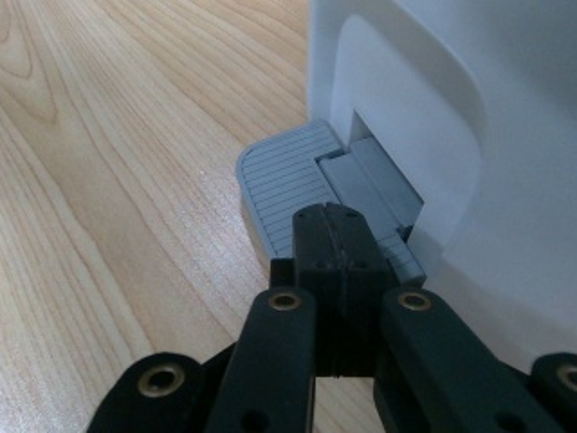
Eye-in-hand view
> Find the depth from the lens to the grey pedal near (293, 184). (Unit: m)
About 0.113m from the camera.
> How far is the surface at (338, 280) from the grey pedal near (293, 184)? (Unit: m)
roughly 0.044m
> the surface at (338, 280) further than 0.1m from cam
No.
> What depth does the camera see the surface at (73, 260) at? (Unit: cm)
It's roughly 12.7cm from the lens.
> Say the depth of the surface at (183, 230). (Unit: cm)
The camera is 13.5cm from the surface at (183, 230).
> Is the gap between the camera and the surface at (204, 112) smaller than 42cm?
Yes.
